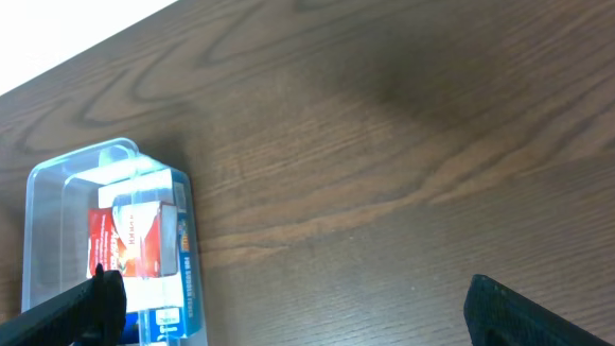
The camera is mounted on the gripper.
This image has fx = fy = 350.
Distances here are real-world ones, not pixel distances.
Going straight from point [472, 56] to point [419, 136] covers 9.0 cm.
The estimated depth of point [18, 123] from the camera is 48.9 cm.
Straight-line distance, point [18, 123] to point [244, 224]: 40.4 cm.
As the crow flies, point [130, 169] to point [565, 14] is 43.3 cm.
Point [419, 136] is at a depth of 32.8 cm.
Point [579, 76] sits 30.0 cm from the camera.
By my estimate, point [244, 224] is 35.9 cm from the camera.
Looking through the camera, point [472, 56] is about 32.8 cm away.
